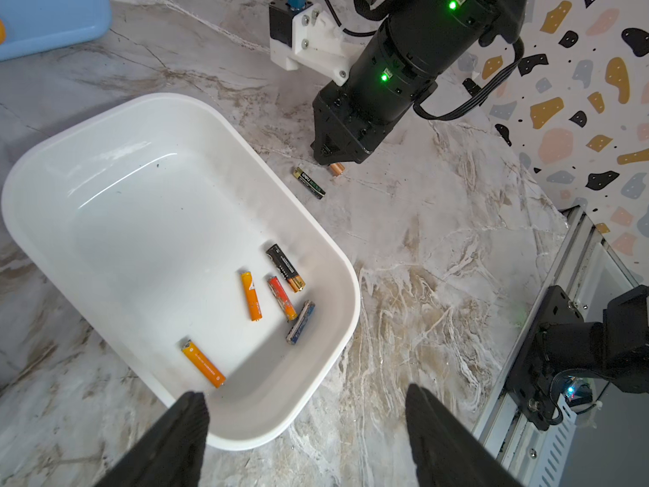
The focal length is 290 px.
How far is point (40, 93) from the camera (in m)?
0.261
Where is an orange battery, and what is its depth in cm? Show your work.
Location: (190, 350)
Endpoints: (184, 344), (222, 384)
Size in pixels = √((222 − 184)² + (384 − 344)²) = 55 px
Real size ≈ 4.4 cm
Distance from the camera = focal length × real size ÷ size in pixels = 290 × 4.4 ÷ 55 = 23.2 cm
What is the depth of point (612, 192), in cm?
53.1
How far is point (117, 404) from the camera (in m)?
0.219
